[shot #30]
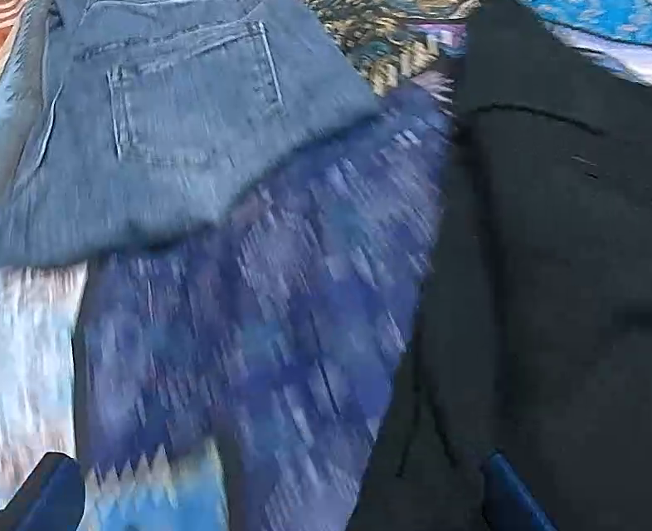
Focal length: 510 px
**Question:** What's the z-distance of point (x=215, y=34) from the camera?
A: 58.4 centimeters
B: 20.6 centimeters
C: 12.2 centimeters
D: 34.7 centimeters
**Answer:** D

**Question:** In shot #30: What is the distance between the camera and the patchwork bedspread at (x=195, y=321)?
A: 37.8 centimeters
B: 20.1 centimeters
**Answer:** B

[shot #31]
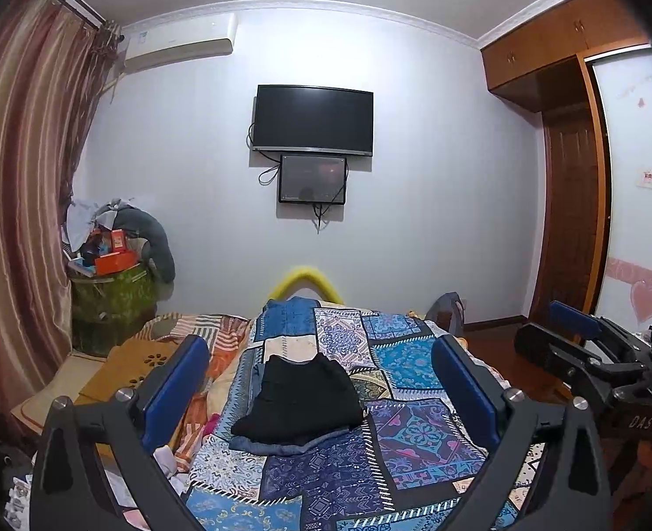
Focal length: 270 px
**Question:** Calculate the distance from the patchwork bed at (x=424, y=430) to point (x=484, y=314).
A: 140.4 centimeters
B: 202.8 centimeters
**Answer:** B

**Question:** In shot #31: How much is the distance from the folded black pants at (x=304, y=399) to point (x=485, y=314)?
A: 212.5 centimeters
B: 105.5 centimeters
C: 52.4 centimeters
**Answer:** A

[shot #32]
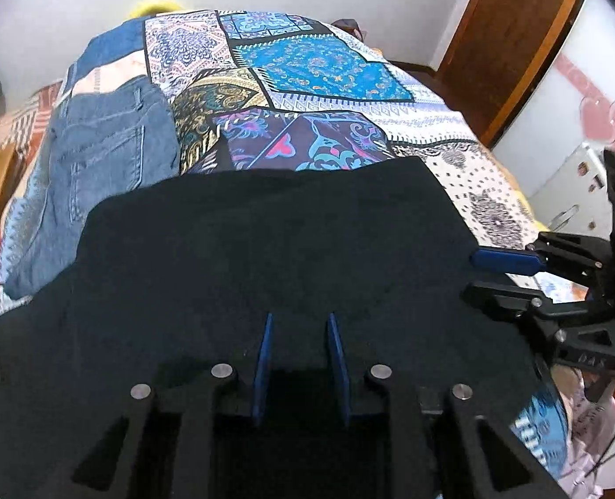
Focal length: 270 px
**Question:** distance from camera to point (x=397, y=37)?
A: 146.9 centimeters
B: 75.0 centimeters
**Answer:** A

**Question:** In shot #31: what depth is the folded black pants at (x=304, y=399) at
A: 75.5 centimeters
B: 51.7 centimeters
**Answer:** B

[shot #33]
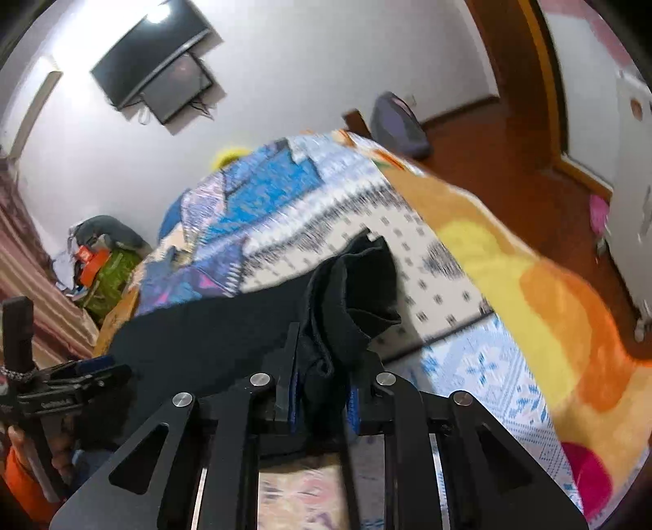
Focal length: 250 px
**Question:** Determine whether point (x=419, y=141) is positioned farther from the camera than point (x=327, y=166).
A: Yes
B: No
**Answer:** A

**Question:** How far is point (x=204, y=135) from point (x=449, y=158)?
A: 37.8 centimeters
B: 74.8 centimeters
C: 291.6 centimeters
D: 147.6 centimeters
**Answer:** D

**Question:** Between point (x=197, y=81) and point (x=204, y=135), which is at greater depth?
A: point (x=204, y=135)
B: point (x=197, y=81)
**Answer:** A

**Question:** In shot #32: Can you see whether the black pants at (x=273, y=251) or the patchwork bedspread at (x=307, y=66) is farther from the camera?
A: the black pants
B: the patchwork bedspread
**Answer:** B

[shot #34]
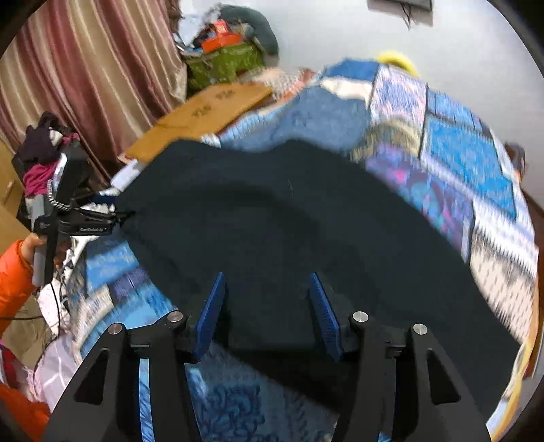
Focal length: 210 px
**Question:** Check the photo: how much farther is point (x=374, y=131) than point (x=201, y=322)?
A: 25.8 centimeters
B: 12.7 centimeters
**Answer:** A

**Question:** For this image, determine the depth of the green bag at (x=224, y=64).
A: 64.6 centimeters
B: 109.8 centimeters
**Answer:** B

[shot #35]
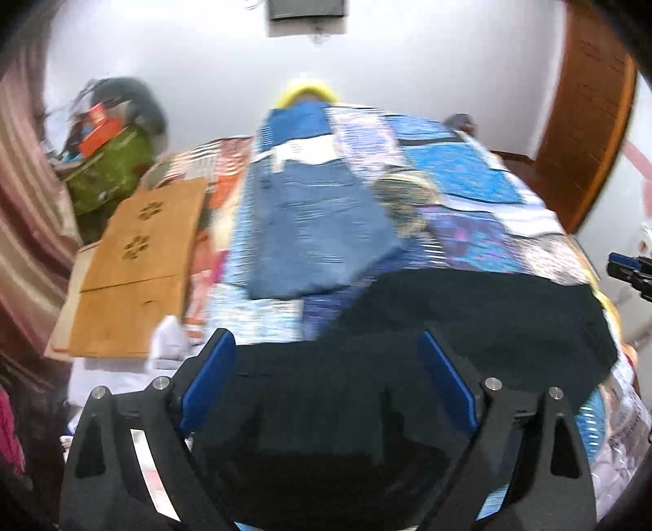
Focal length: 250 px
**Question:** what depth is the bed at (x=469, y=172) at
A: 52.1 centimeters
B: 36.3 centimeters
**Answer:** A

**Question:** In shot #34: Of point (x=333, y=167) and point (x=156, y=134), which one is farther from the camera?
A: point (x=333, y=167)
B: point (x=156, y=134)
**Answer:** B

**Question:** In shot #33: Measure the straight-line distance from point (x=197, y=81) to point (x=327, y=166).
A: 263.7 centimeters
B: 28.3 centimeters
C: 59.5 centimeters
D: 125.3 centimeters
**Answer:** D

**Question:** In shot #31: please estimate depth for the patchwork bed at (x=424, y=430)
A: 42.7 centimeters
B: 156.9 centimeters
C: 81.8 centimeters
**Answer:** A

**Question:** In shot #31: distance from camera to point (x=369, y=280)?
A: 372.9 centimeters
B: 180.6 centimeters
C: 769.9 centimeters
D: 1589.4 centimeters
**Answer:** B

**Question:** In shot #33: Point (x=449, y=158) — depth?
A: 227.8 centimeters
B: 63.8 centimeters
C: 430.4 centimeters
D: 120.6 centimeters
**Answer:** D

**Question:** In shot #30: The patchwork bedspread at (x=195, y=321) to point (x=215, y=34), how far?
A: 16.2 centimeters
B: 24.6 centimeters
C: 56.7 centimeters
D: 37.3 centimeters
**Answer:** B

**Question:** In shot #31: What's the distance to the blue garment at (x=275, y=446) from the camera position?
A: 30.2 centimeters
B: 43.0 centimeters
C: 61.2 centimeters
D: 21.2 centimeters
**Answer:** B

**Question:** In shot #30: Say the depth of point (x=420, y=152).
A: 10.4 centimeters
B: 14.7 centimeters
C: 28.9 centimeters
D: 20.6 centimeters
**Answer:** D

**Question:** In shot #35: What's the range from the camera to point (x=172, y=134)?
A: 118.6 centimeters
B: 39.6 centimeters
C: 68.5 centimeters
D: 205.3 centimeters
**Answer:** A

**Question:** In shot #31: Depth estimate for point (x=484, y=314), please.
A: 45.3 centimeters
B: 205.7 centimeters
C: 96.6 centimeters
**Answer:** B

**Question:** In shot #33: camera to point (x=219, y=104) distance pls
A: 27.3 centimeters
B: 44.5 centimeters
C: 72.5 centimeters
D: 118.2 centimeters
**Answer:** D

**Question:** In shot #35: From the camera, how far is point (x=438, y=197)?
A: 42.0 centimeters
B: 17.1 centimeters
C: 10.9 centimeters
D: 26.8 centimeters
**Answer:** A

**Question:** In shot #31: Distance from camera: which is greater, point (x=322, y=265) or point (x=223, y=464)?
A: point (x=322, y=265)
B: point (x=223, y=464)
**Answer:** A

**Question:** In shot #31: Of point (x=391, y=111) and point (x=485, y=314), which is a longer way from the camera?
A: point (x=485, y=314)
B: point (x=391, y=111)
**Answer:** A

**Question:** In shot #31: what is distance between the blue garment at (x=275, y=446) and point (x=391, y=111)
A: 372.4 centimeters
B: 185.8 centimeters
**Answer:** B

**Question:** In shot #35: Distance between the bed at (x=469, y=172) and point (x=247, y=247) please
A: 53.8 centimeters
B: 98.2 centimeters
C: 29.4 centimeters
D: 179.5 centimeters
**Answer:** A

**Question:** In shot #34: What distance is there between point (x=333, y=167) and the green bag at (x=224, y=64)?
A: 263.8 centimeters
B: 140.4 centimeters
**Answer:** B

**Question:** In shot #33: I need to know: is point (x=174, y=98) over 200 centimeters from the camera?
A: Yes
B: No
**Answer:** B

